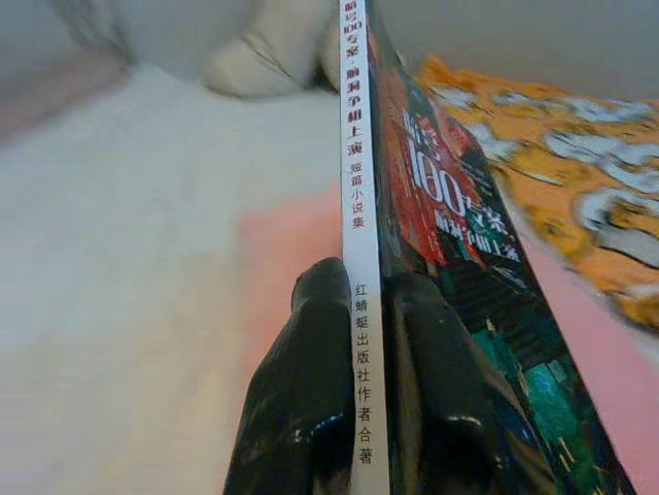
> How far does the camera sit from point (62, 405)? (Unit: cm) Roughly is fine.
30 cm
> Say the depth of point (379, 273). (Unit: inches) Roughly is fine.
4 in
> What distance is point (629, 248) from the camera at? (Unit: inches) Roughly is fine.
20 in
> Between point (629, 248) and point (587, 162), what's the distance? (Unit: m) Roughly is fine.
0.29 m
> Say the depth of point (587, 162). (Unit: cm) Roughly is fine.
73 cm
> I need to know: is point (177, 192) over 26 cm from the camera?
yes
